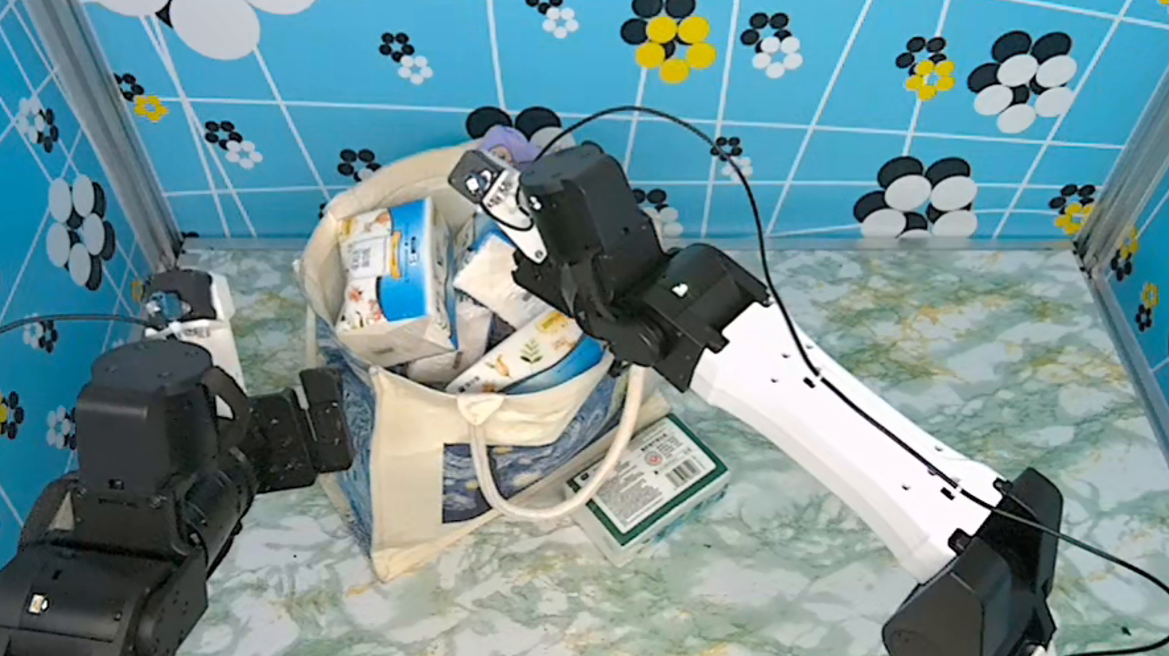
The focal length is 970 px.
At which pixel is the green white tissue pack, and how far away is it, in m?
(670, 471), 0.954 m
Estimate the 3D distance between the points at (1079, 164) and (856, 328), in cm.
33.0
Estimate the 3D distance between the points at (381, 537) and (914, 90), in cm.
76.1
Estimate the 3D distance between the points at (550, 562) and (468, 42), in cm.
56.2
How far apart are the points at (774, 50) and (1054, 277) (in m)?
0.458
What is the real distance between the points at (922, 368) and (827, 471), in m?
0.595
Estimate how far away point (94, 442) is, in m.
0.459
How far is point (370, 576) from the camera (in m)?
0.941
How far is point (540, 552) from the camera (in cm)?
96.7
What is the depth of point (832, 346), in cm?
112.5
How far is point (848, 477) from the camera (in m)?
0.558
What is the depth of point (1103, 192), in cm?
119.5
